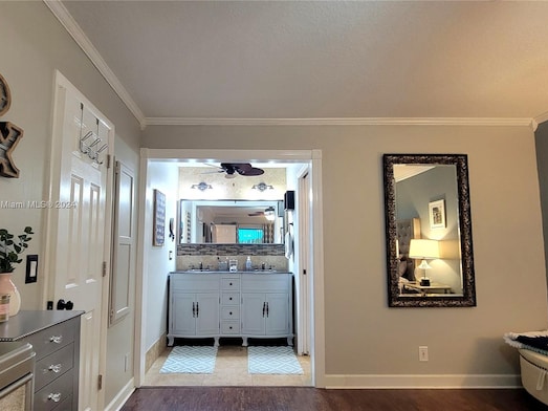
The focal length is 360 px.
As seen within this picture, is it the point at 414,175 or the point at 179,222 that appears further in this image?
the point at 179,222

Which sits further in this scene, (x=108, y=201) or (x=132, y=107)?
(x=132, y=107)

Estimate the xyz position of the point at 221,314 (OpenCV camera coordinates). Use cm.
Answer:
(-65, 134, 443)

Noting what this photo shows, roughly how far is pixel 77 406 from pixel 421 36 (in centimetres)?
245

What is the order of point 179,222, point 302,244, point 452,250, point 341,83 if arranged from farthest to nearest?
1. point 179,222
2. point 302,244
3. point 452,250
4. point 341,83

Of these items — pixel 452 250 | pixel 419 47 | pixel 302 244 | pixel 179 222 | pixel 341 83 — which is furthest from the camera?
pixel 179 222

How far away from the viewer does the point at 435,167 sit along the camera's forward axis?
3317 mm

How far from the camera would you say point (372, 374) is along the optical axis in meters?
3.11

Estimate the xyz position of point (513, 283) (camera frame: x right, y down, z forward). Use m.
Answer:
(2.16, 0.70, 3.22)

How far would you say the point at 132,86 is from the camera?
266 cm

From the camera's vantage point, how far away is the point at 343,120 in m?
3.33

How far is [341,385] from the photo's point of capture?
10.2 ft

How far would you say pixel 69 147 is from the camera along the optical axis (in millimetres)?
1907

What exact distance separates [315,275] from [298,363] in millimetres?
1197

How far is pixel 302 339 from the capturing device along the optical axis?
4.10 m

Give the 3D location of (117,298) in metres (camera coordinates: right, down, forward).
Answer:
(-1.14, 0.68, 2.64)

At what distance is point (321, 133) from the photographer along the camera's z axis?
3364 millimetres

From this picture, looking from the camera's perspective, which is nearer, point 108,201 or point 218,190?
point 108,201

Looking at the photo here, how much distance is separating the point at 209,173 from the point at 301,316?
237cm

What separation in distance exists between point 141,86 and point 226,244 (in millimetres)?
2861

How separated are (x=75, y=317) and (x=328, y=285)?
223 cm

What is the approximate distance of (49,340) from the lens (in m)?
1.20

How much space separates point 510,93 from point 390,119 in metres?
0.94
